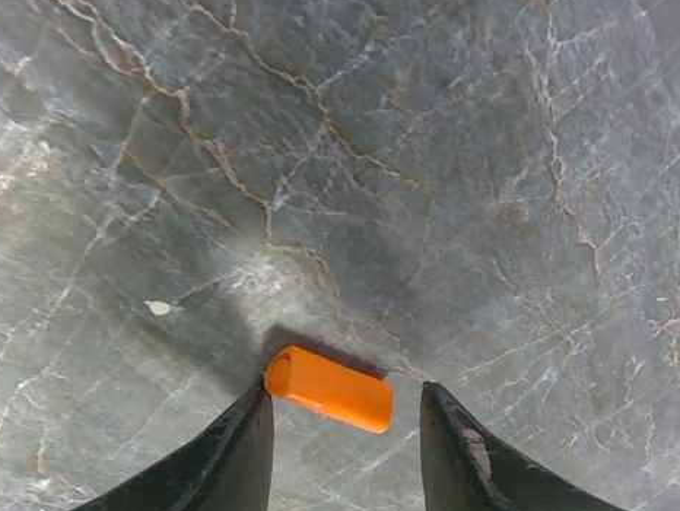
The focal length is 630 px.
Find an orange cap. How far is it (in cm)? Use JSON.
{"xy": [329, 389], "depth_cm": 14.6}
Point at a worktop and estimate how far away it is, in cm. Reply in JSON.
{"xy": [600, 189], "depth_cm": 13.8}
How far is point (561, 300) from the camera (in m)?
0.16
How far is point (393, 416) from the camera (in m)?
0.17
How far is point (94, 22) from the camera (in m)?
0.09
